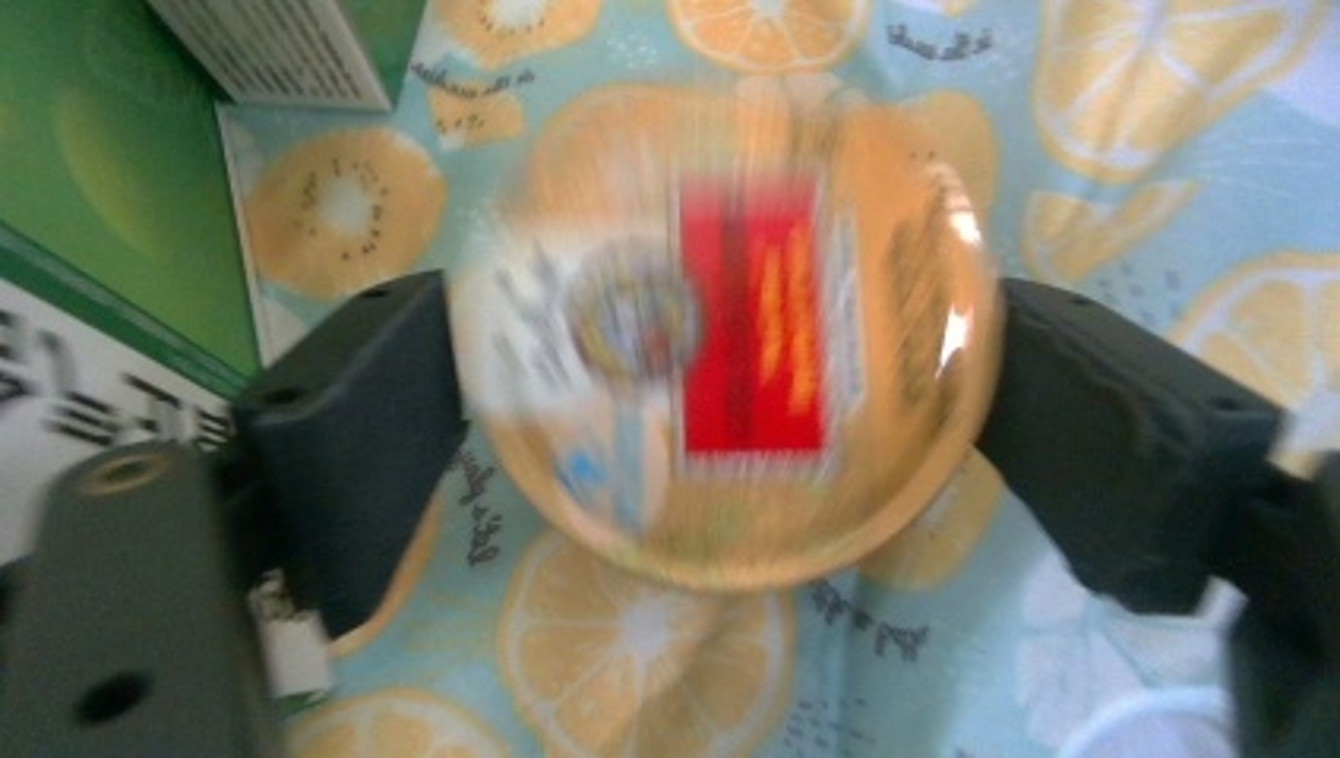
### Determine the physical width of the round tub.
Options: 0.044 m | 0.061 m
0.061 m

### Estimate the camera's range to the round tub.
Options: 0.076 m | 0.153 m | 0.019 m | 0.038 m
0.076 m

